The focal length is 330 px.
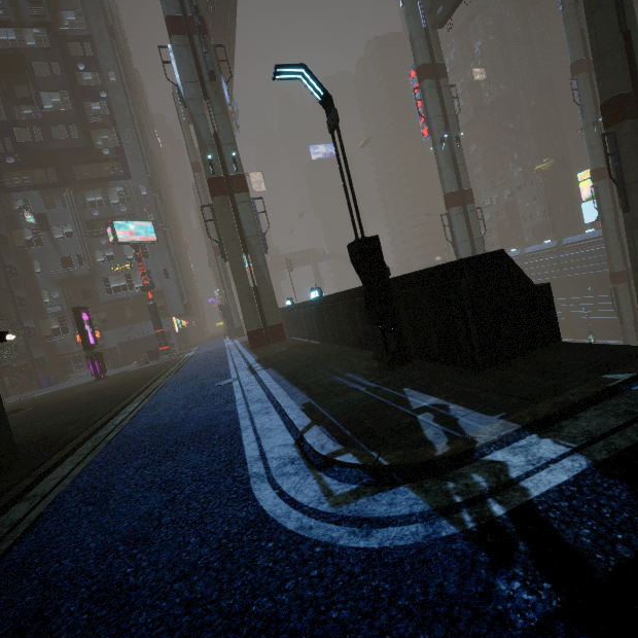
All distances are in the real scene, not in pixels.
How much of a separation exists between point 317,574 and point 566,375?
14.4ft

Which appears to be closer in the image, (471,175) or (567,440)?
(567,440)

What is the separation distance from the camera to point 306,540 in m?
2.71

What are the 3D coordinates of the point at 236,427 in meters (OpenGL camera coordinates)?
(-1.51, -1.99, -6.03)

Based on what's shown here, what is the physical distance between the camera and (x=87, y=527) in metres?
3.80

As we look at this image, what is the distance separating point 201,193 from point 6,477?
33751 mm

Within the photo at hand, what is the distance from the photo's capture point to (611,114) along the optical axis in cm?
1369

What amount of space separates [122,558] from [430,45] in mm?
30712

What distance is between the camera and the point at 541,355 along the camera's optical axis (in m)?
5.79

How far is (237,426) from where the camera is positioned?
19.9 feet

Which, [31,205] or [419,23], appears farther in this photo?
[31,205]

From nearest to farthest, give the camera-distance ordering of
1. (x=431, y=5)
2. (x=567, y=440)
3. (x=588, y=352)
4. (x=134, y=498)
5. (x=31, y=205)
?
(x=567, y=440), (x=134, y=498), (x=588, y=352), (x=431, y=5), (x=31, y=205)

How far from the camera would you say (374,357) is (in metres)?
7.85

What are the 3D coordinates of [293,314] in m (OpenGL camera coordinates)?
(-1.45, 0.24, -18.92)

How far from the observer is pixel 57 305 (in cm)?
3291

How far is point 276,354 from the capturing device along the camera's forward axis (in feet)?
48.1

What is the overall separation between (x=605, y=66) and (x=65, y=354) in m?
44.5

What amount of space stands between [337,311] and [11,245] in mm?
36736

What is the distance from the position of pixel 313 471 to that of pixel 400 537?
1471 millimetres

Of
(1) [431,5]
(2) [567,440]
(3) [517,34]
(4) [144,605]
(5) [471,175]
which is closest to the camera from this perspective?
(4) [144,605]

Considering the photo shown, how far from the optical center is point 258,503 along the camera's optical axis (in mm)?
3416

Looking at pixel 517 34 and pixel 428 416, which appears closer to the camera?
pixel 428 416

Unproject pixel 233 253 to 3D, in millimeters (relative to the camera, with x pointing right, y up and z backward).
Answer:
(-4971, 3760, -19127)
